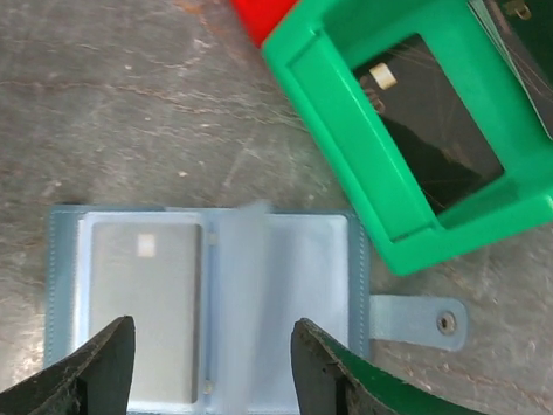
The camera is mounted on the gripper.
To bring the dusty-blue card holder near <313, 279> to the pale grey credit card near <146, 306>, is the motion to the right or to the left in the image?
left
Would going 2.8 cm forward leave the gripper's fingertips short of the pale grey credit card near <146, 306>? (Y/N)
Y.
